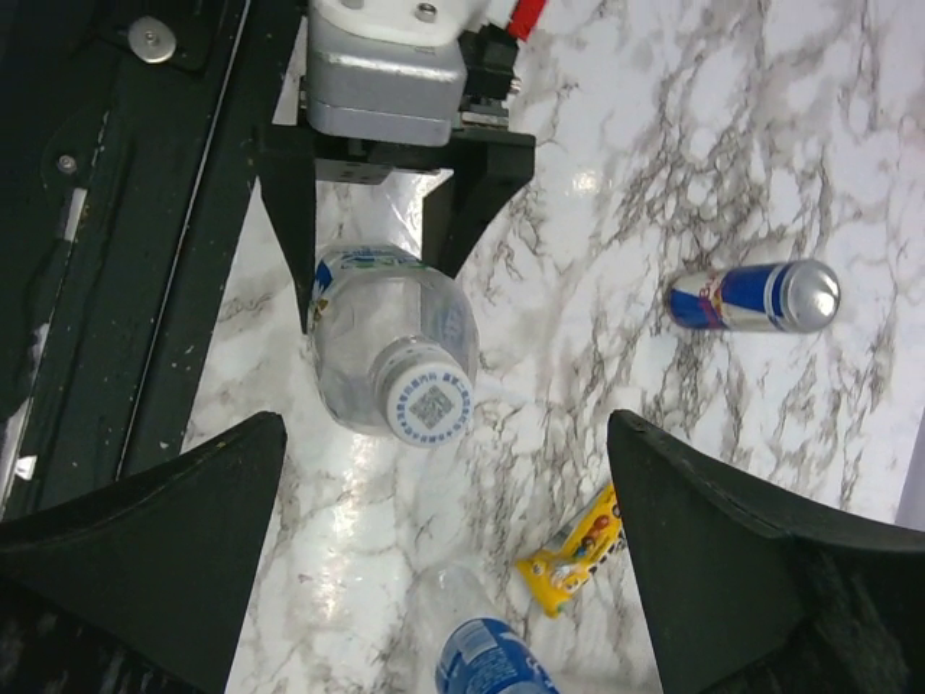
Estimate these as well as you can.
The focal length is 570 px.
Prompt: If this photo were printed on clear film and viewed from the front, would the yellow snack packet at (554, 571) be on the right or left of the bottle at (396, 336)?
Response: right

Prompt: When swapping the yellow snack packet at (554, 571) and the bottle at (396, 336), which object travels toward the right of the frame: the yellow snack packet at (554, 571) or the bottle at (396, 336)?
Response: the bottle

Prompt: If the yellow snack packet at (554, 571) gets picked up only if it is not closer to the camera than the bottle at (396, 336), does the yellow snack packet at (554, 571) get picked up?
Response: yes

